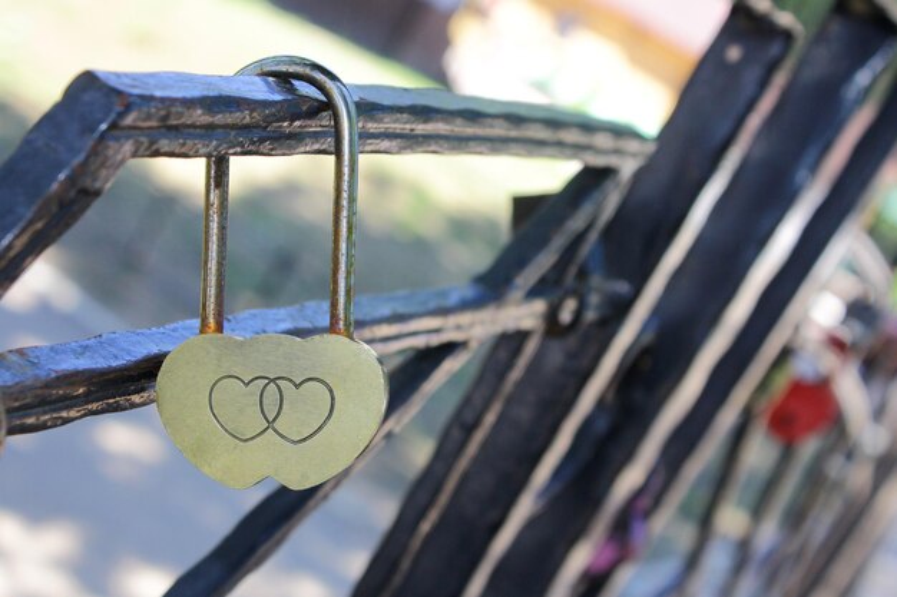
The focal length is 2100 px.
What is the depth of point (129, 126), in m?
0.464
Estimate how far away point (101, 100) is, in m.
0.457
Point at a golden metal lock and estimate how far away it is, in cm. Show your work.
Position in the image: (277, 370)
Opposite edges: (255, 481), (315, 65)
Size in pixels = √((315 - 255)² + (481 - 65)²) = 420 px
Actual size ≈ 10.0 cm
Distance = focal length · actual size / size in pixels = 2100 · 10.0 / 420 = 50.0 cm
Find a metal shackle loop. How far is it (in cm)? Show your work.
Position in the image: (340, 199)
Opposite edges: (219, 331), (328, 70)
Size in pixels = √((328 - 219)² + (331 - 70)²) = 283 px
Actual size ≈ 6.9 cm
Distance = focal length · actual size / size in pixels = 2100 · 6.9 / 283 = 51.2 cm
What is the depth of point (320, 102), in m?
0.530
